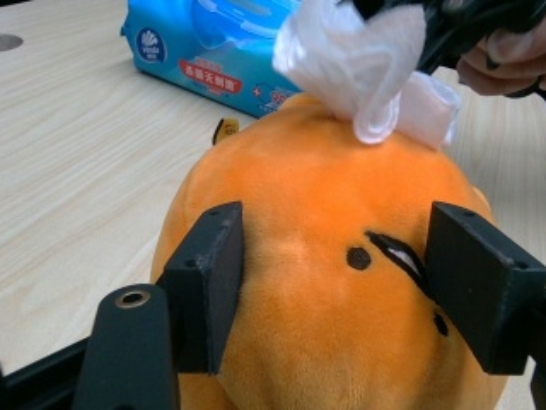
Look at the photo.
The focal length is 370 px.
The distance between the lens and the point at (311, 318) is 8 cm.
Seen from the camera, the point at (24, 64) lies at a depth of 34 cm.
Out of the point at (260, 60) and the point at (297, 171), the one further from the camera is the point at (260, 60).
